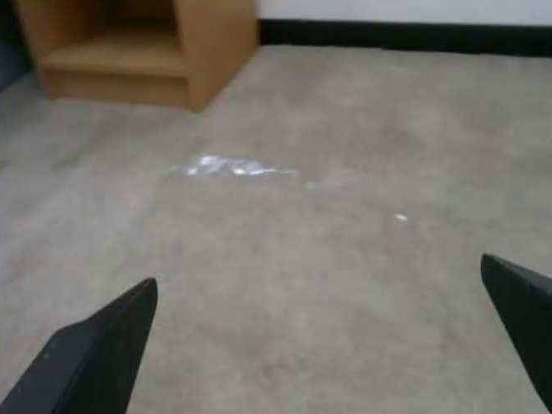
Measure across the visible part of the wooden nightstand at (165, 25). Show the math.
True size ≈ 49.6 cm
Opposite edges: (21, 25), (258, 25)
Size in pixels = 258 − 21 = 237 px
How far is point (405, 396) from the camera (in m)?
0.363
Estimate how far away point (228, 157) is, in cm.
67.1
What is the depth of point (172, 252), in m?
0.520
